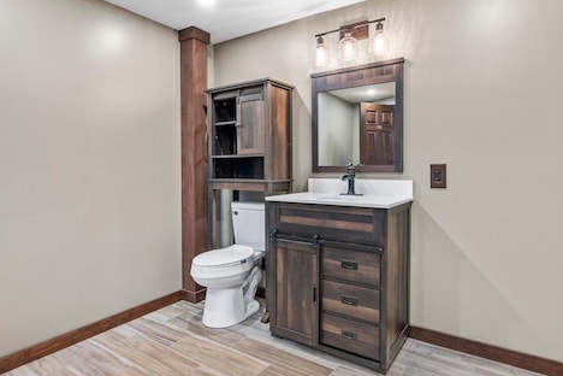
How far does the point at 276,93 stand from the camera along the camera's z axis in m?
2.64

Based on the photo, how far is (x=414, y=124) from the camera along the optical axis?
2.30 metres

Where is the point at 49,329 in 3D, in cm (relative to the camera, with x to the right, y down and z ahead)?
(-145, 88, 221)

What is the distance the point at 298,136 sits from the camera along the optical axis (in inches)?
111

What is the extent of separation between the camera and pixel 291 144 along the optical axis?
282cm

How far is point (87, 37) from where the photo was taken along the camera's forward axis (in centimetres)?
233

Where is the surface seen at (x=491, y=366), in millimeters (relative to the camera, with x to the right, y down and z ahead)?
(1195, 1013, 2056)

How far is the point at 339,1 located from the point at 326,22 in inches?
8.1

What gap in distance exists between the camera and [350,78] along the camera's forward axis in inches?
97.9

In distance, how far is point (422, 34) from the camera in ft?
7.35

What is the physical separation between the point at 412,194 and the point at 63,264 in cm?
231

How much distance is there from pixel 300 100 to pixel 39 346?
2394mm

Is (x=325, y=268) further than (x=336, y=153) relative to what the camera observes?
No

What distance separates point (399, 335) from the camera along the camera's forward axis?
222 centimetres

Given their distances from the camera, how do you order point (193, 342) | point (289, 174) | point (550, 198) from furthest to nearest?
point (289, 174)
point (193, 342)
point (550, 198)

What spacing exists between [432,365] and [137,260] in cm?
214

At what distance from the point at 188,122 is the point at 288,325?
5.93ft

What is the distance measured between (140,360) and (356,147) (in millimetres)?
1950

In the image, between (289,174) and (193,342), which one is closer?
(193,342)

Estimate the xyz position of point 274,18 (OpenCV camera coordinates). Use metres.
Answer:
(-0.05, -1.34, 2.70)

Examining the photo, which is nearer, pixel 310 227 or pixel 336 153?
pixel 310 227

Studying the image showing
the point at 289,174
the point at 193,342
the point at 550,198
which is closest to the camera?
the point at 550,198

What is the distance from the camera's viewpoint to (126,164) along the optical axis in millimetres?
2609
